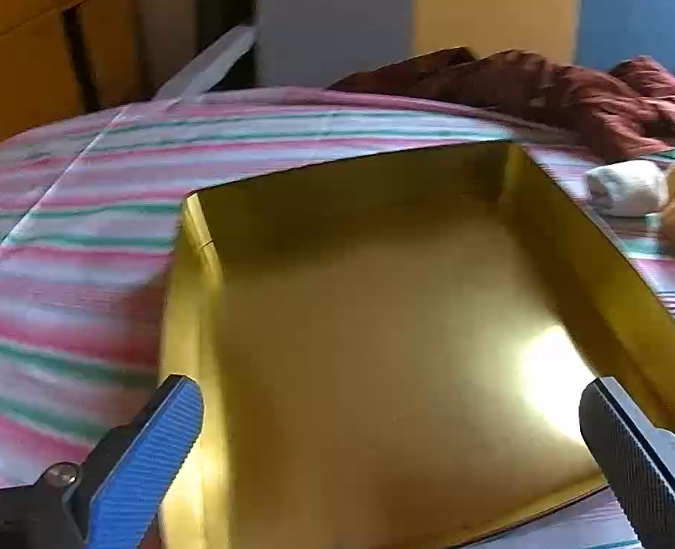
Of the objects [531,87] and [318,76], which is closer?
[531,87]

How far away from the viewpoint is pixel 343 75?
3.205 feet

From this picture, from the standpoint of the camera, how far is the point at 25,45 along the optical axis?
0.756 meters

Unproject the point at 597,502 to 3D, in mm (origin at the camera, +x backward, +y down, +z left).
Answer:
(-186, 123, -131)

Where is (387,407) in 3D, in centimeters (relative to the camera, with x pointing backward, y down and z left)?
(-24.5, 7.5, -2.7)

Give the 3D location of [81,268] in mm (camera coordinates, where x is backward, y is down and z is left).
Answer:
(-360, -2, 231)

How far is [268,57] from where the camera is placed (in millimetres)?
982

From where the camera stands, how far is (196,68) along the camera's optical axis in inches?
29.91

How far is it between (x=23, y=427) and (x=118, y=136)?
16.70 inches

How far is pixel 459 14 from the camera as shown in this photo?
0.845m

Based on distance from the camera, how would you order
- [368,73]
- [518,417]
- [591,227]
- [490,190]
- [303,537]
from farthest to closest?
1. [368,73]
2. [490,190]
3. [591,227]
4. [518,417]
5. [303,537]

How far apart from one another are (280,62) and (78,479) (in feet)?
3.495

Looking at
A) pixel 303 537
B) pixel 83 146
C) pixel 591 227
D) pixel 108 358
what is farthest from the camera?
pixel 83 146

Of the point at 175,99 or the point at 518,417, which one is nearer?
the point at 518,417

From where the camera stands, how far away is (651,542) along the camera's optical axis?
6.0 centimetres

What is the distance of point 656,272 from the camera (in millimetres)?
294

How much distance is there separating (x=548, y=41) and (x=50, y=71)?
1.189m

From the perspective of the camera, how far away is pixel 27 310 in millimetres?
328

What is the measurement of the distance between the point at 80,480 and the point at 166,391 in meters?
0.036

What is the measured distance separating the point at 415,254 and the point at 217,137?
0.304 m

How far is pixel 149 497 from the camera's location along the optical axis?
84 millimetres

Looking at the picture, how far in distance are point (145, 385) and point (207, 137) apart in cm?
33.3
